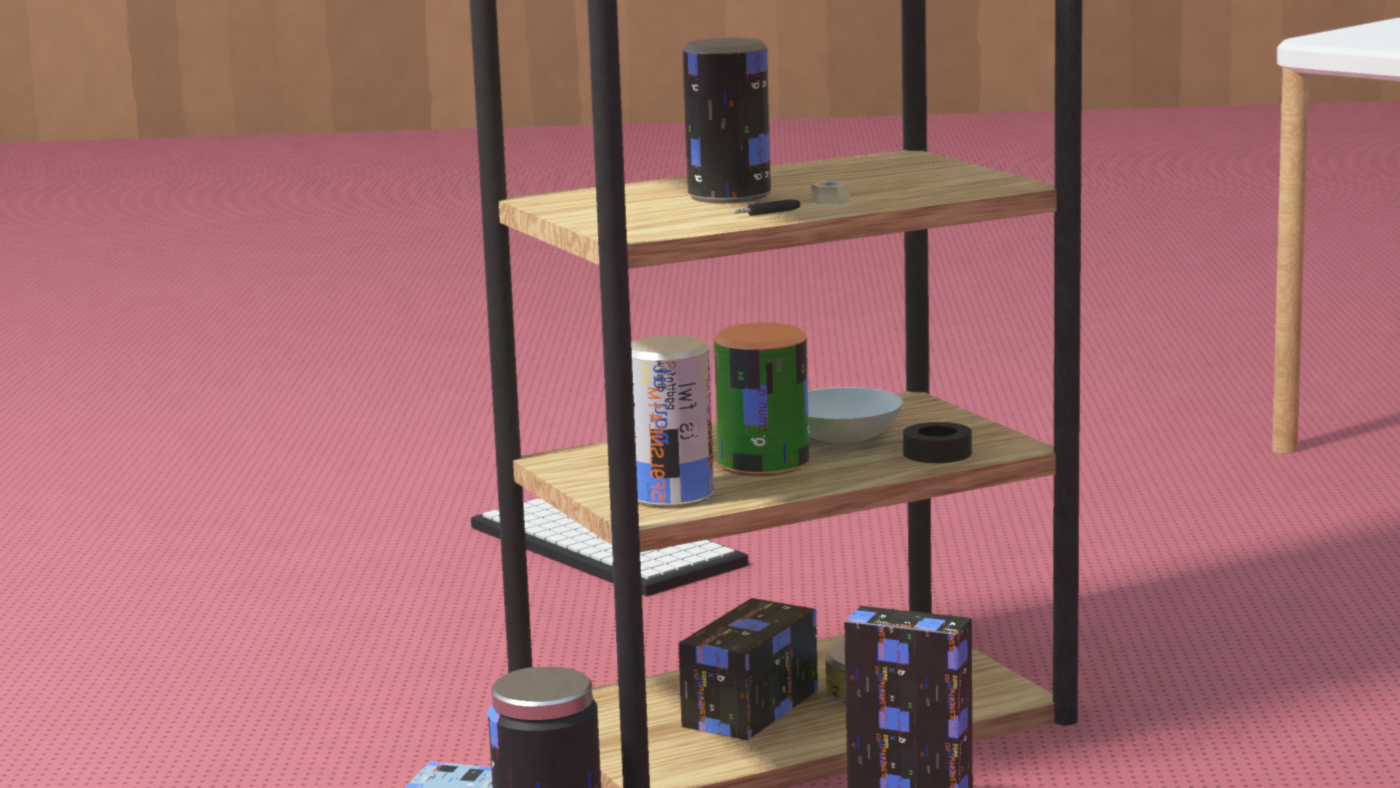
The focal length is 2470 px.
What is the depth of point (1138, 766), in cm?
196.8
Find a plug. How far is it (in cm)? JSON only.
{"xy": [769, 207], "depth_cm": 188.0}
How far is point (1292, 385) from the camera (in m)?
2.761
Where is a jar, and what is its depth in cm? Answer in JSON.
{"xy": [544, 730], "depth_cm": 178.5}
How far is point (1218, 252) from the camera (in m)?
3.830
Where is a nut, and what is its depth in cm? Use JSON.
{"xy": [830, 192], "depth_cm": 191.1}
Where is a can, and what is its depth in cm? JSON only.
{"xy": [761, 399], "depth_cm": 194.4}
